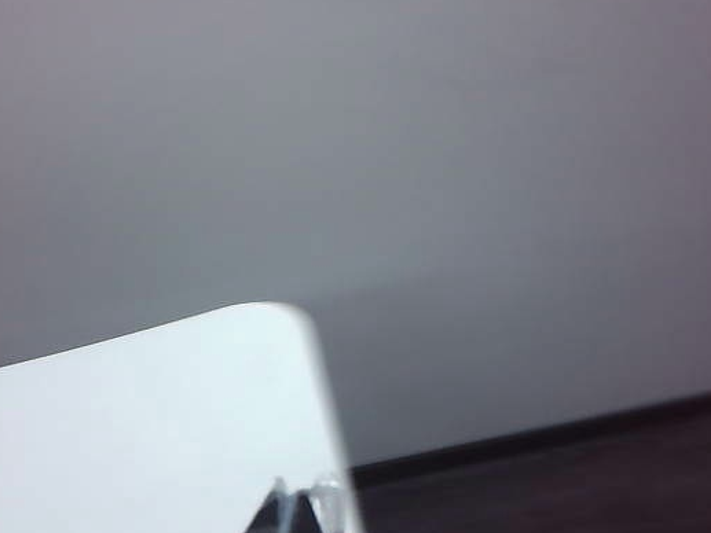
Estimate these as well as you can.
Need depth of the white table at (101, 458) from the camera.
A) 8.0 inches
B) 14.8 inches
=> B)
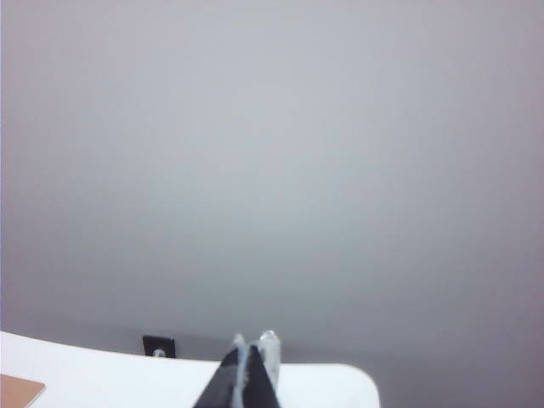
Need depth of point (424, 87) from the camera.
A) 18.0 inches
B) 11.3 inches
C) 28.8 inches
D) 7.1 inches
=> C)
